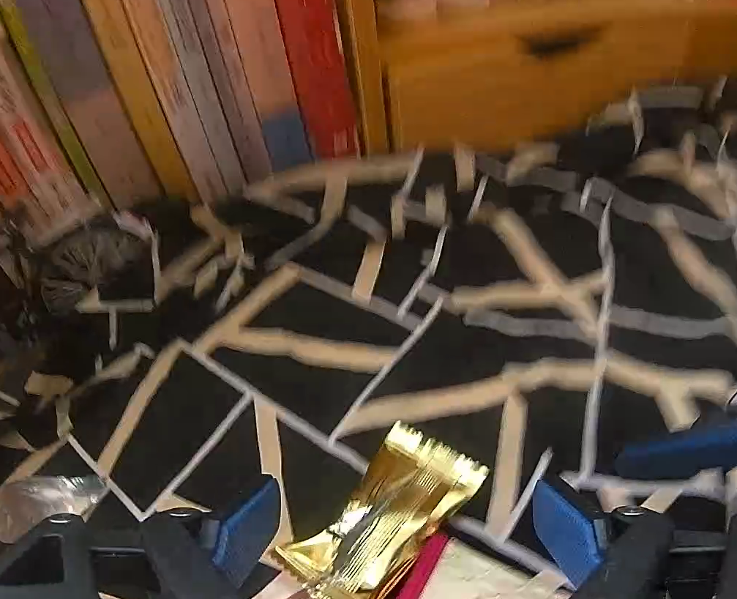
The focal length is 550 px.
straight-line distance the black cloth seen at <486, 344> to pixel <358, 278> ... 7 cm
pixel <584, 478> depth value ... 18 cm
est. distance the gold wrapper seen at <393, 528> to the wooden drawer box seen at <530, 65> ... 24 cm
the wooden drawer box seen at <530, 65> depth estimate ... 27 cm
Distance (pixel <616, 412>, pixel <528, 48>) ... 20 cm
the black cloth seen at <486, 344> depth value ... 23 cm
